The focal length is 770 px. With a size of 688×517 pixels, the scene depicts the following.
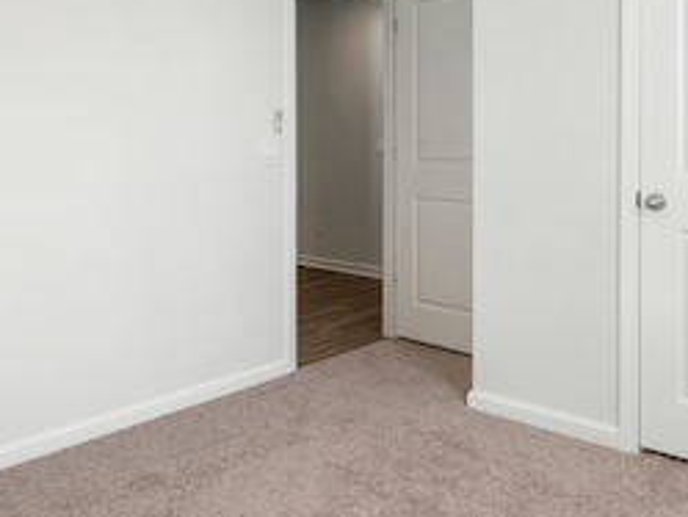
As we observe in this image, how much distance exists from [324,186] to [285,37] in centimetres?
315

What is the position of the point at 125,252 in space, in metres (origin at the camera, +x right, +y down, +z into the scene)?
(-0.85, -0.03, 3.08)

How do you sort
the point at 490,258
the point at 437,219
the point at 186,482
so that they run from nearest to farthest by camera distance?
1. the point at 186,482
2. the point at 490,258
3. the point at 437,219

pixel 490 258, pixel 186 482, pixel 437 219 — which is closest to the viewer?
pixel 186 482

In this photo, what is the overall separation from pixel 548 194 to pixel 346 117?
369 cm

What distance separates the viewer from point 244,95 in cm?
345

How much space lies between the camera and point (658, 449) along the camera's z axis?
275cm

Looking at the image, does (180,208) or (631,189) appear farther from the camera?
(180,208)

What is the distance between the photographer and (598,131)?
2738 mm

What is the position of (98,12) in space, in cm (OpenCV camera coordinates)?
(-92, -93, 288)

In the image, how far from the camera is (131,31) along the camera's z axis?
9.81 feet

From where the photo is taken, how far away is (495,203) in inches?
122

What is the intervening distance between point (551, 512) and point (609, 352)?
0.71 m

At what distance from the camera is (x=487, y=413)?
320 centimetres

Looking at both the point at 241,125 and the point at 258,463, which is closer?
the point at 258,463

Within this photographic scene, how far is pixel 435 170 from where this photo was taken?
13.5ft

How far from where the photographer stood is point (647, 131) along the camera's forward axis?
262 cm

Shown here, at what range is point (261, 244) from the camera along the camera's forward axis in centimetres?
360

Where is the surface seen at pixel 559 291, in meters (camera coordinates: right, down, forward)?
(0.83, 0.12, 2.94)

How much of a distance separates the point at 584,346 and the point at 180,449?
5.01 feet

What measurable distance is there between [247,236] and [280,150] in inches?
17.5

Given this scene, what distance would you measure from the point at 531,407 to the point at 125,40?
84.2 inches
